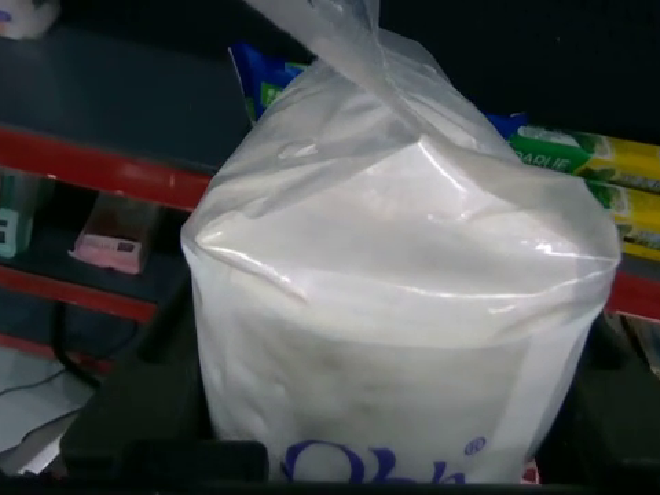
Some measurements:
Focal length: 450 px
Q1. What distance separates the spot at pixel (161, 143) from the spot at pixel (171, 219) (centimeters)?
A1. 43.1 cm

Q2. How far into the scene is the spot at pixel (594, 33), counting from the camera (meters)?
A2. 0.529 m

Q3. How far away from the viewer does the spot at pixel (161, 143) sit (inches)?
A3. 16.6 in

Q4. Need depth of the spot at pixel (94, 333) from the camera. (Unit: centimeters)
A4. 116.6 cm

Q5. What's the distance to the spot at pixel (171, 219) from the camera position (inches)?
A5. 32.6 in

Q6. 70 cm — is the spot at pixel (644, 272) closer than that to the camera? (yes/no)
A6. yes

